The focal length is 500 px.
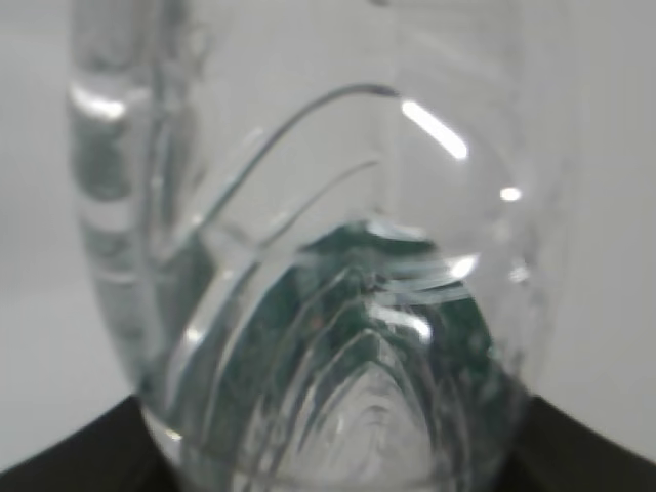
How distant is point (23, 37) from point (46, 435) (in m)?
0.260

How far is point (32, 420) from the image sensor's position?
336mm

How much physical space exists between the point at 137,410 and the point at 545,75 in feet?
1.119

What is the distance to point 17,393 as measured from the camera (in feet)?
1.051

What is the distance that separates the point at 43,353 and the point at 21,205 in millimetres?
104

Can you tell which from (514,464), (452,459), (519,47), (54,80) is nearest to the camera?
(514,464)

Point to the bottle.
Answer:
(338,309)

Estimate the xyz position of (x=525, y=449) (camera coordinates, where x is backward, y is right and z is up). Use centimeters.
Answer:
(-6.8, 2.6, -2.9)

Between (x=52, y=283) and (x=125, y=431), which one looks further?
(x=52, y=283)

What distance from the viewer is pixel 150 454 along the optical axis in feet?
0.219

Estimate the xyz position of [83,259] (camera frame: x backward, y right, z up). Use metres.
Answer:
(-0.335, -0.163, -0.021)

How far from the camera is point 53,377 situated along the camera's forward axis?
34.4 cm

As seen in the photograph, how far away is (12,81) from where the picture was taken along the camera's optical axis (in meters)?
0.265

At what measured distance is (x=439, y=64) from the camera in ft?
1.139

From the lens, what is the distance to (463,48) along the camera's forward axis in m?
0.347

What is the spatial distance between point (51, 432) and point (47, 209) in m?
0.164

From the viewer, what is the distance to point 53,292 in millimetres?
325

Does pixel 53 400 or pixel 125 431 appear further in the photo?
pixel 53 400
